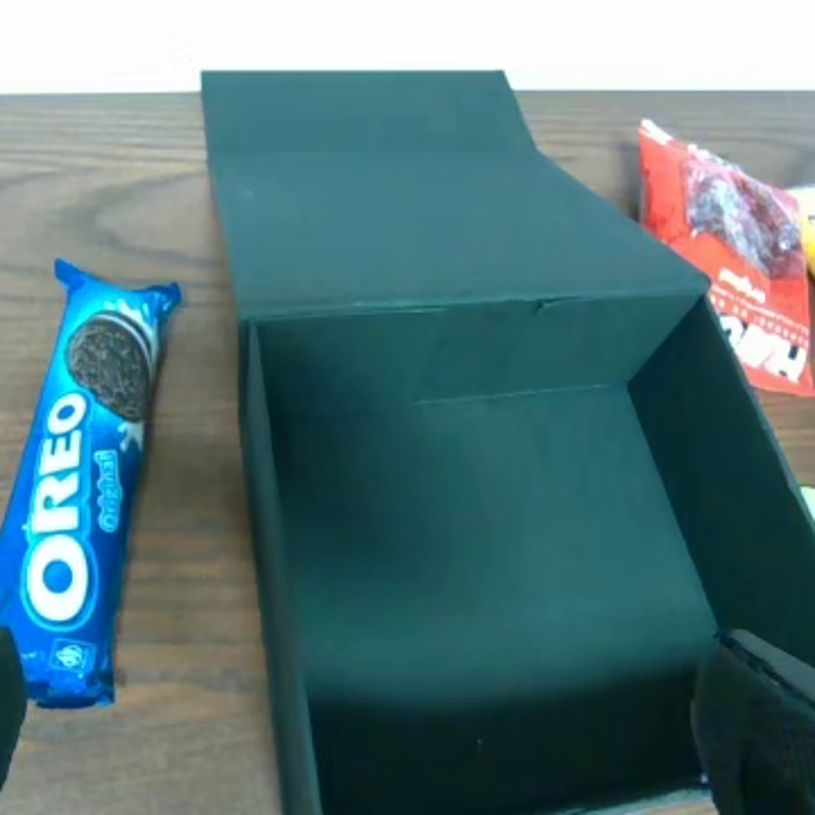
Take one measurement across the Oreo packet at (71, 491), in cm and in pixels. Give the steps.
True span ≈ 16.6 cm
Edges: (36, 702), (107, 285)
Span in the image = √((107 - 36)² + (702 - 285)²) = 423 px
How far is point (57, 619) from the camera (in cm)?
25.5
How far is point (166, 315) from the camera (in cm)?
33.8
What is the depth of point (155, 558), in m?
0.304
